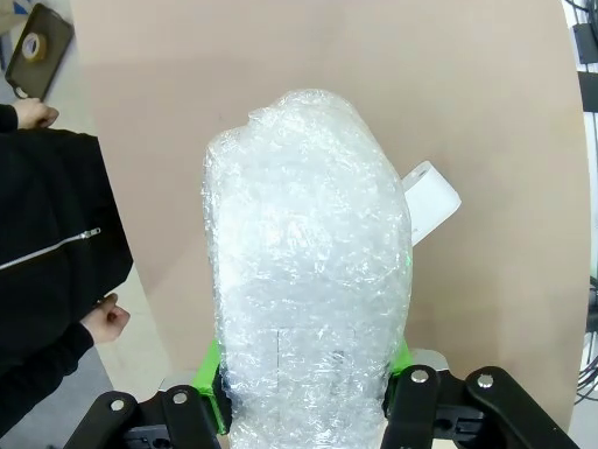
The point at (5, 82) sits 146.8 centimeters from the camera.
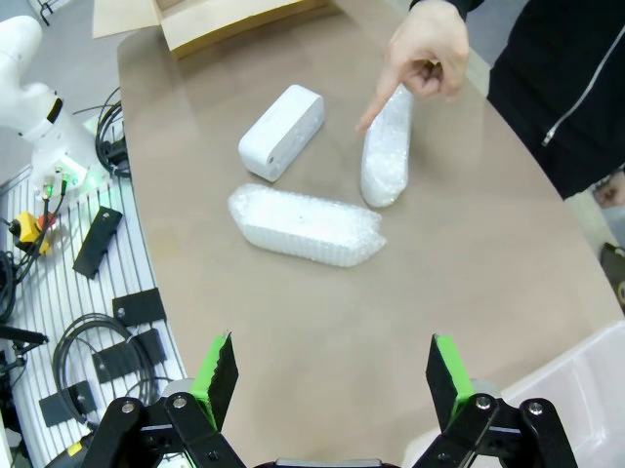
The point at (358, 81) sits 55.6 centimeters from the camera.
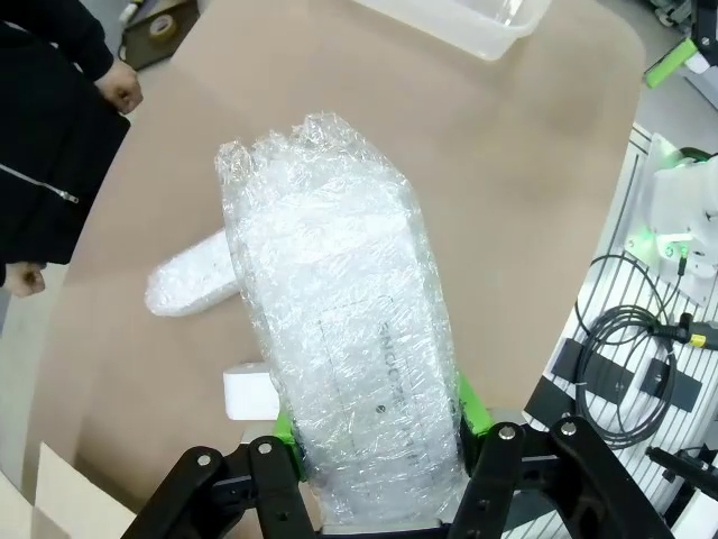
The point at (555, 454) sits 9.3 centimeters from the camera.
